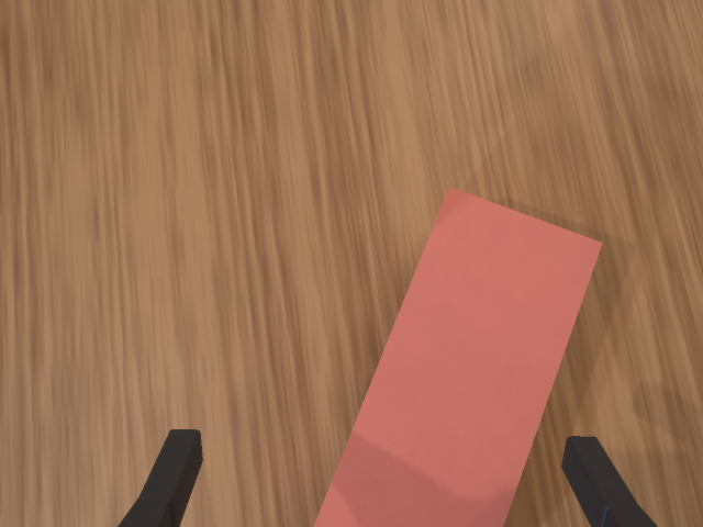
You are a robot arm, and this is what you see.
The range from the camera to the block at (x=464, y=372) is 0.176m.
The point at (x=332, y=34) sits 0.246m from the camera.
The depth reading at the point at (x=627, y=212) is 0.224m.
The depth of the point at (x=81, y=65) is 0.251m.
